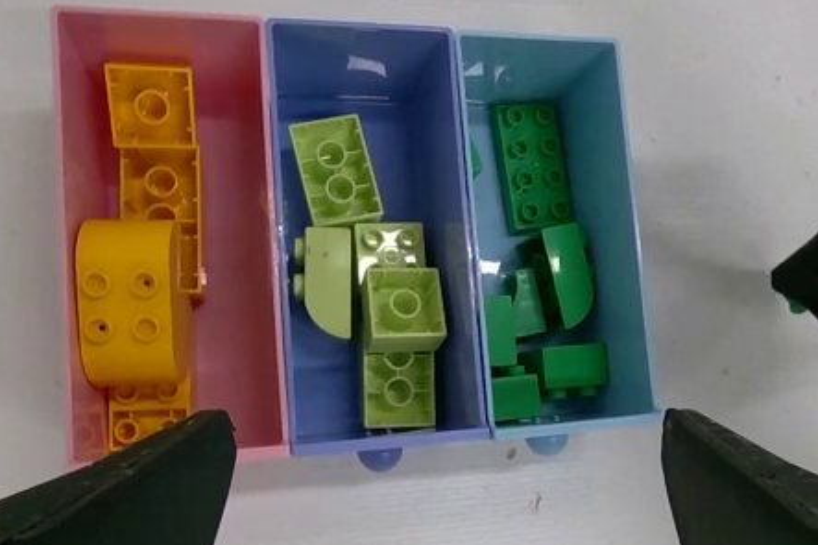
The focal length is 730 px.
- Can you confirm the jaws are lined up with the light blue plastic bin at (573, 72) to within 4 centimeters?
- No
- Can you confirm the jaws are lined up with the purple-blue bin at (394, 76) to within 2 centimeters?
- No
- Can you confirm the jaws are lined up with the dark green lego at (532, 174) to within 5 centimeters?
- No
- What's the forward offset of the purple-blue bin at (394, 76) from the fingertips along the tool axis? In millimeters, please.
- 210 millimeters
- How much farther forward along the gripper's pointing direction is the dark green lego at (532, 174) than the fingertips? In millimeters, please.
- 204 millimeters
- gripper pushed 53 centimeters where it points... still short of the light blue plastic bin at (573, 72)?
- No
